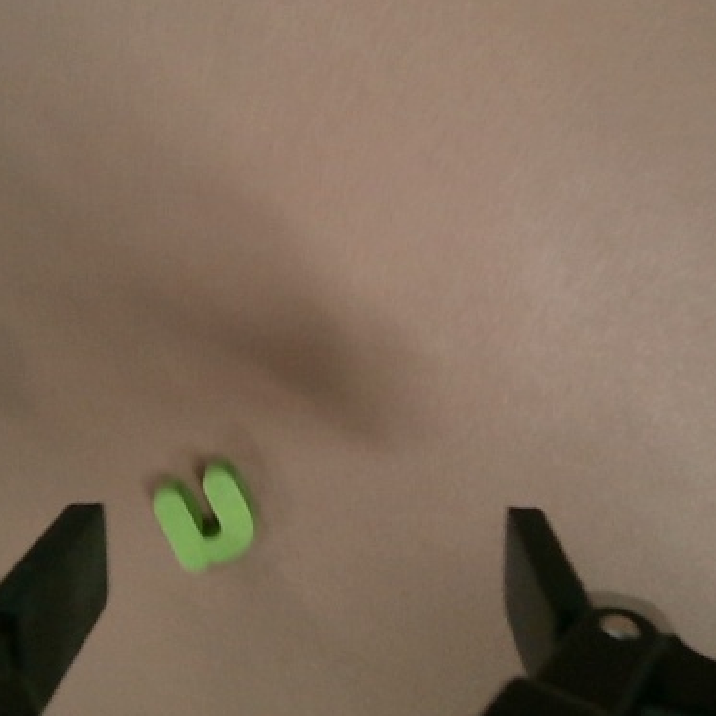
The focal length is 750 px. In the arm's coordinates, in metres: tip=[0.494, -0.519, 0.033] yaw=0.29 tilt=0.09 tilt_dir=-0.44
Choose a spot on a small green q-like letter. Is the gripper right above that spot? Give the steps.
Small green q-like letter: at (202, 542)
Going straight down, the gripper lands at: (304, 482)
Offset right in the image ~ -0.027 m
Offset up in the image ~ -0.012 m
Image right, in the arm's axes = (cos(yaw), sin(yaw)) = (cos(0.29), sin(0.29)) = (0.958, 0.286)
Image up, in the arm's axes = (-sin(yaw), cos(yaw)) = (-0.286, 0.958)
Move = offset right * image right + offset up * image up = -0.027 * (0.958, 0.286) + (-0.012) * (-0.286, 0.958) = (-0.022, -0.019) m
New position = tip + move = (0.494, -0.519) + (-0.022, -0.019) = (0.472, -0.538) m
Length of the move = sqrt((-0.022)**2 + (-0.019)**2) = 0.029 m
Lined up (within 0.02 m)? 0.029 >= 0.02, so no
